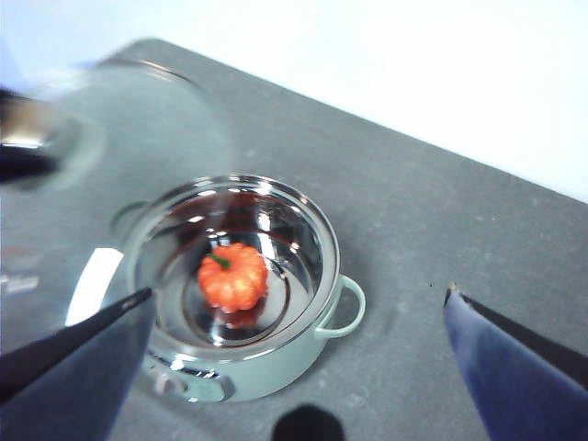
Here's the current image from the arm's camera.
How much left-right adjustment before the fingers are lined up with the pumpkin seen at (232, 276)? Left by 7.6 cm
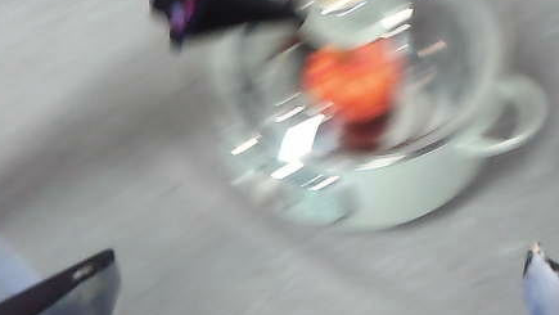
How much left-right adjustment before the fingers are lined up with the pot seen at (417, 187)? Right by 7.4 cm
